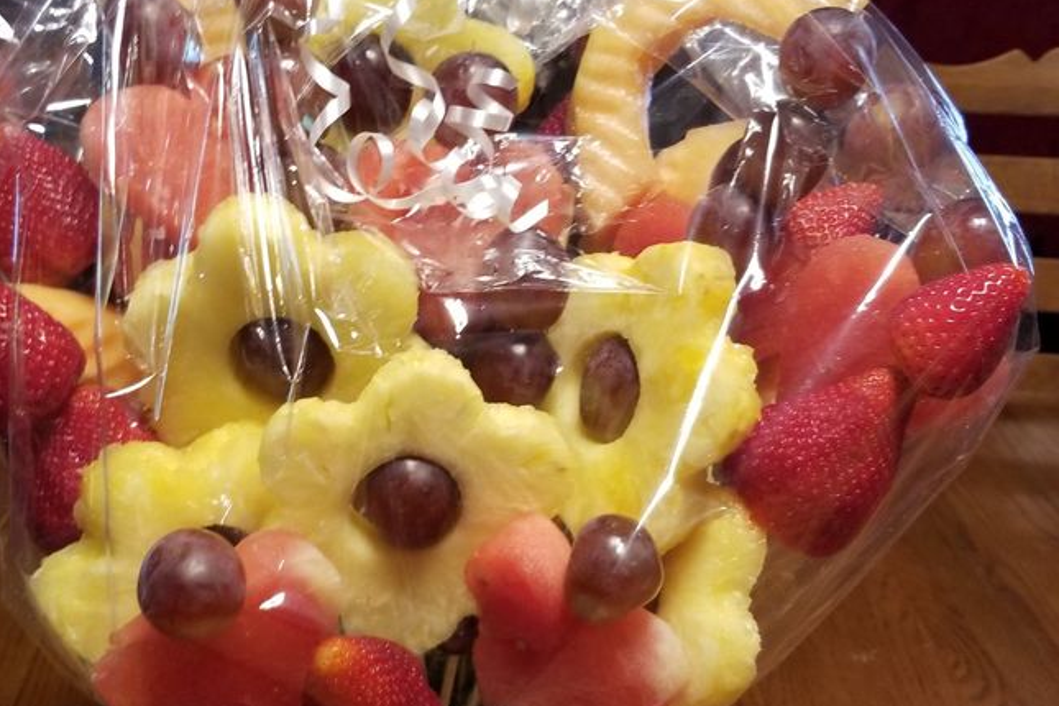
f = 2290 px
How far into the scene is the yellow pineapple slice @ (424, 430), counting from the camera? I need it in mm. Format: JSON
Answer: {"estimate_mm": 633}
How wide do my fingers need to spread to hold the red strawberry @ (821, 462)? I need it in mm. Format: JSON
Answer: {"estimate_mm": 42}
Let me know the depth of the red strawberry @ (821, 462). I need it in mm. Format: JSON
Answer: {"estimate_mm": 651}
